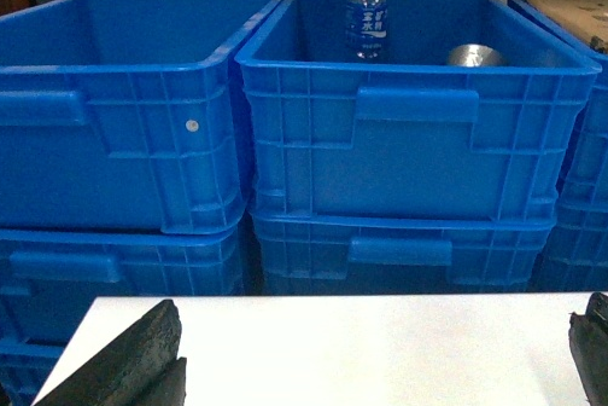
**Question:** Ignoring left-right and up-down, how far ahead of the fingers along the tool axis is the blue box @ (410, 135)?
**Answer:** About 338 mm.

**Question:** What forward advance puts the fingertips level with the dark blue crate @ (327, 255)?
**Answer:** About 342 mm.

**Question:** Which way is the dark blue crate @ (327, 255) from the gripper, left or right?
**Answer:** Left.

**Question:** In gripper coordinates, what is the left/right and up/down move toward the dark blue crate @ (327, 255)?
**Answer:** Left 18 mm, then down 251 mm.

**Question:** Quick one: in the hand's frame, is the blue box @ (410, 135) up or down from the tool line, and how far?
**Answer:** Down 111 mm.

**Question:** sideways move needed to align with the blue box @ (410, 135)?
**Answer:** Right 60 mm.

